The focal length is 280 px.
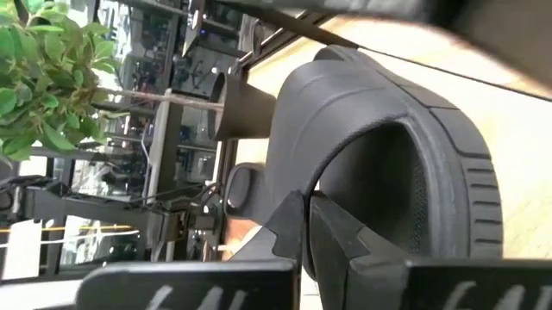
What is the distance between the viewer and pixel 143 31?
337.4 cm

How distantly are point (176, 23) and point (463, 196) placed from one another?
3974 millimetres

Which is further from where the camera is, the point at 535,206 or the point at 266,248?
the point at 535,206

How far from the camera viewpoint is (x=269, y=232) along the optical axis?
0.233 ft

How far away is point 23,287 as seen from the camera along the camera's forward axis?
112.09 inches

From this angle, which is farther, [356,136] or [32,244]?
[32,244]

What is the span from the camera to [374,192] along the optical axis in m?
0.128

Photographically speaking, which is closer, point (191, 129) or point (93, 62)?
point (93, 62)

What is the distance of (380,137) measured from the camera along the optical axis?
0.402ft

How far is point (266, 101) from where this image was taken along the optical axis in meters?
0.482

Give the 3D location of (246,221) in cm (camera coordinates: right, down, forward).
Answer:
(-6.9, 13.0, 55.0)

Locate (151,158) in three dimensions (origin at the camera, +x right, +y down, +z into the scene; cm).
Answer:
(-51.9, 1.3, 111.2)

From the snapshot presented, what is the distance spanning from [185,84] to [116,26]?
1.014 meters

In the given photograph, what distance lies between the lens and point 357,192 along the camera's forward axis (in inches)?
5.29

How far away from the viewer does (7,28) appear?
299mm

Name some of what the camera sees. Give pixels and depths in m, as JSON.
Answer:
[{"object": "strap", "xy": [323, 116], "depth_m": 0.114}]

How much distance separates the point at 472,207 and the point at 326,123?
57 millimetres

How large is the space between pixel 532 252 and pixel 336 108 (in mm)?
148
